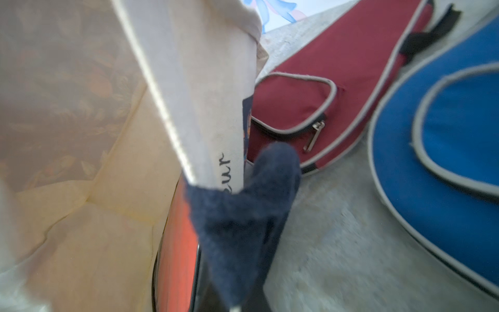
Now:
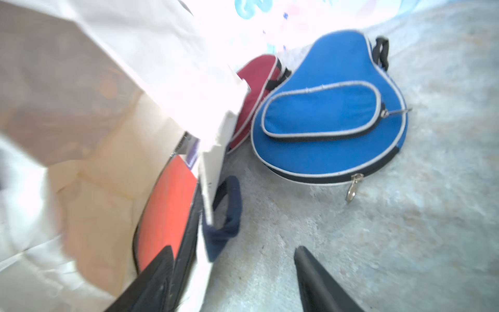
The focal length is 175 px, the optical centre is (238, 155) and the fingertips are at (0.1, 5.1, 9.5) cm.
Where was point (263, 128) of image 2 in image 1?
[421, 152]
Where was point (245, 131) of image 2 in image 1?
[352, 140]
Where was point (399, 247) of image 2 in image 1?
out of view
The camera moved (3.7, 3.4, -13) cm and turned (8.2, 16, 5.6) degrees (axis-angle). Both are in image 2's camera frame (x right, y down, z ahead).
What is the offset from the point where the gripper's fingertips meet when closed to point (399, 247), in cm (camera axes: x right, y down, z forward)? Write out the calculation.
In image 1: out of view, so can't triangulate
Depth ≈ 16.4 cm
Right of the camera ≈ 15.1 cm
Down from the camera ≈ 8.0 cm
From the fingertips = (right, down, depth) − fingertips = (15.1, 8.0, 16.4) − (0.1, 5.1, 9.5) = (15.0, 2.9, 6.9) cm
Between the fingers? no
